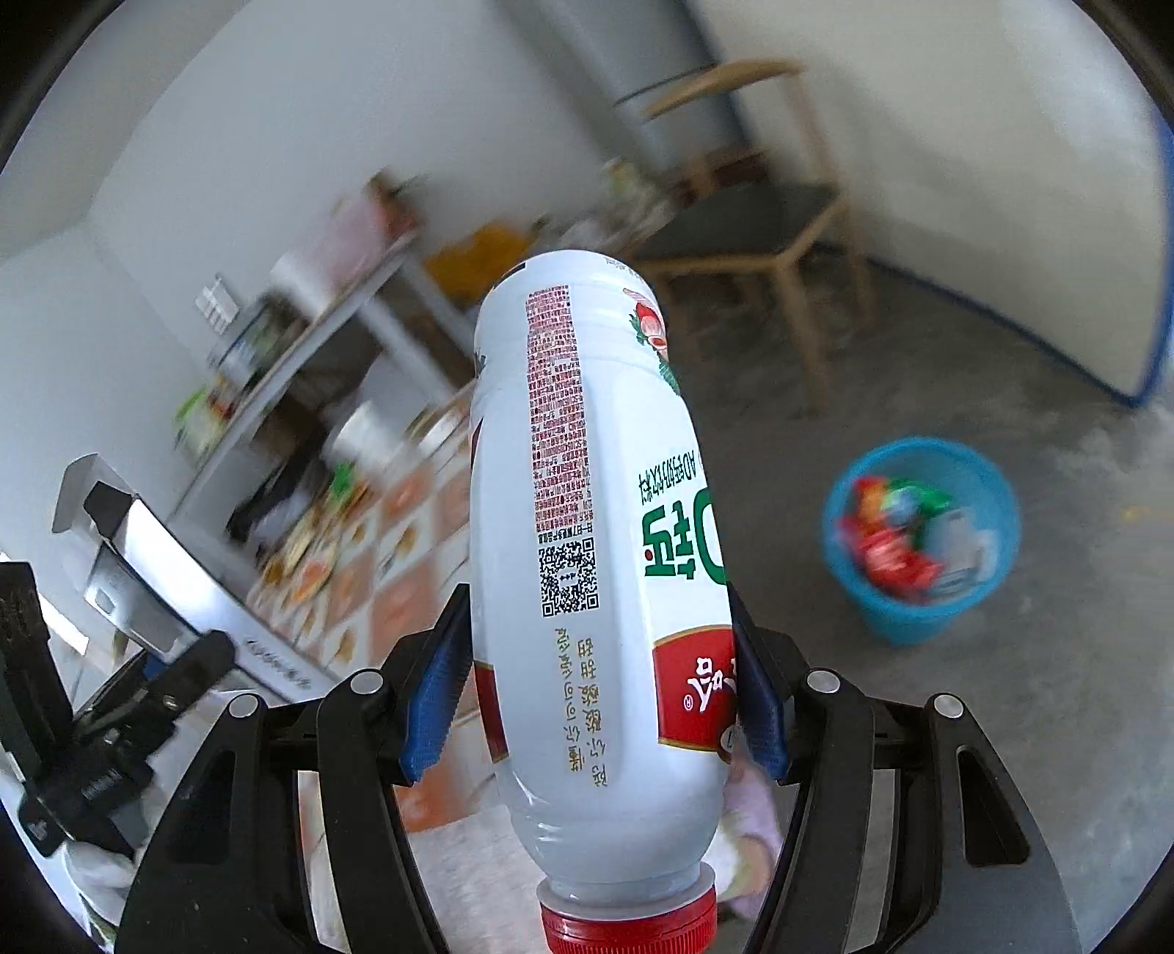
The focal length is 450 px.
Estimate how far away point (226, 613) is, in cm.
12.9
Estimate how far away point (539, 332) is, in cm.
10.7
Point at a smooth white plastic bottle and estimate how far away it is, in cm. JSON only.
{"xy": [601, 607], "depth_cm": 7.4}
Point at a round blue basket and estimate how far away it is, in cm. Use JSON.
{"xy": [943, 465], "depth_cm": 47.9}
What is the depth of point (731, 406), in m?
1.05
